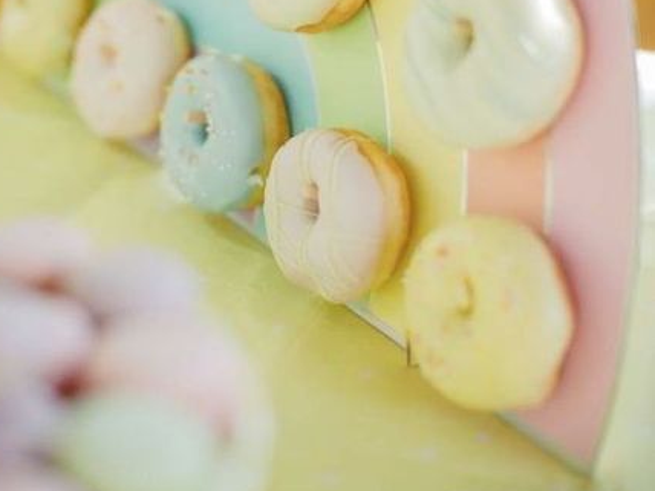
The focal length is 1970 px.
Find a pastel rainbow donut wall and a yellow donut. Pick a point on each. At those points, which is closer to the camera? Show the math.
Pastel rainbow donut wall: pixel (369, 48), depth ≈ 92.7 cm
Yellow donut: pixel (487, 314), depth ≈ 79.9 cm
Depths: 79.9 < 92.7
Closer to the camera: yellow donut
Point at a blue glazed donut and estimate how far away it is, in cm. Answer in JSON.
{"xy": [221, 132], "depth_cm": 93.6}
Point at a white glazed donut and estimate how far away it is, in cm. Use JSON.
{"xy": [492, 46], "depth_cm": 80.4}
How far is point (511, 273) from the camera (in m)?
0.799
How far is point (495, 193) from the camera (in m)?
0.850
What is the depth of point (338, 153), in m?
0.872
